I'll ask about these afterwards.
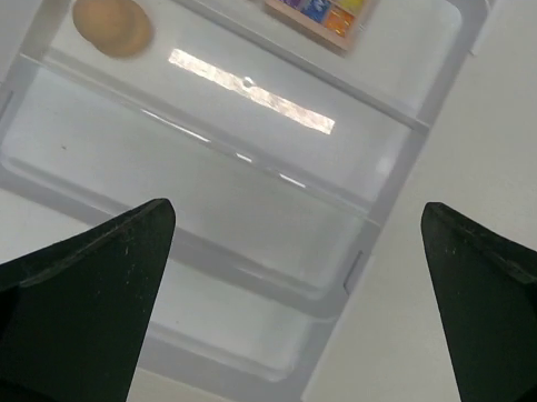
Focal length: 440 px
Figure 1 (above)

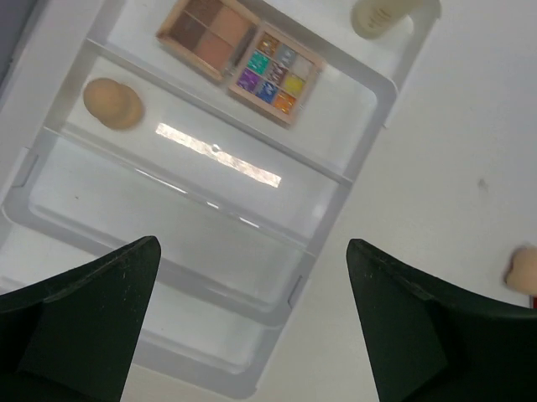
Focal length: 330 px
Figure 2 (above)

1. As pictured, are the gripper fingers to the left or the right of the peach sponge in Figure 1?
right
